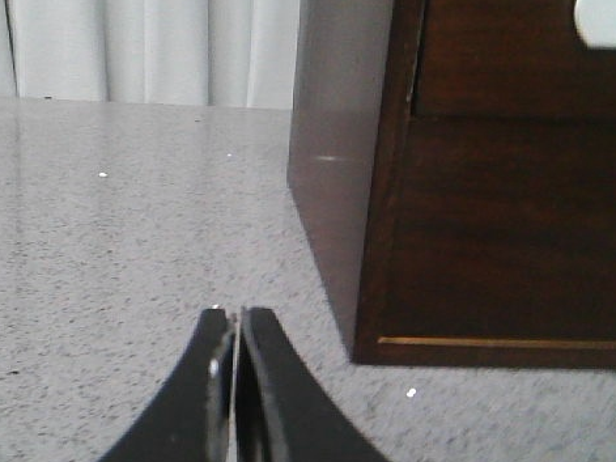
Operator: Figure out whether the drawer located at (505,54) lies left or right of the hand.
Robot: Right
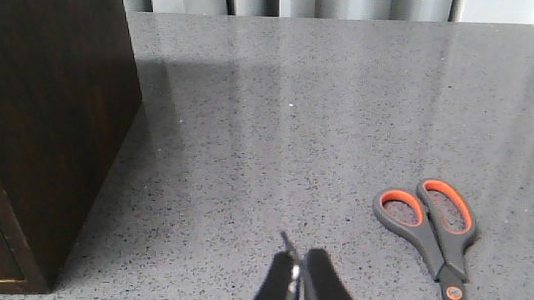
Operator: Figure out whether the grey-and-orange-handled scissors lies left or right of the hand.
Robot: Right
